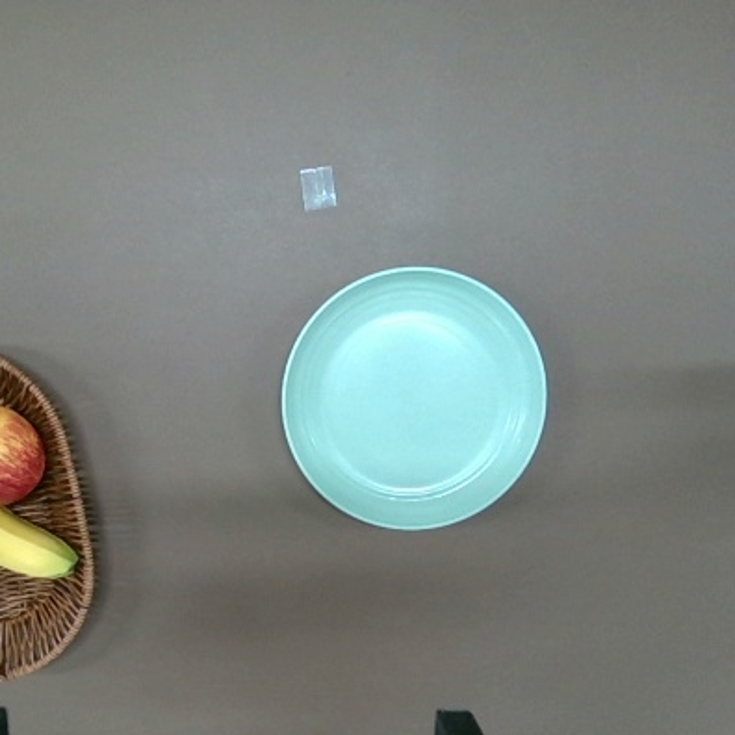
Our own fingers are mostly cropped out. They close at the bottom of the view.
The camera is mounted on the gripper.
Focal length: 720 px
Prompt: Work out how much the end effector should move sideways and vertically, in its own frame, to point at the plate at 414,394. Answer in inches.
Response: Move 4.8in right and 2.9in up.

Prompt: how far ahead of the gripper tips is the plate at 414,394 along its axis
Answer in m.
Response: 0.401m from the fingertips.

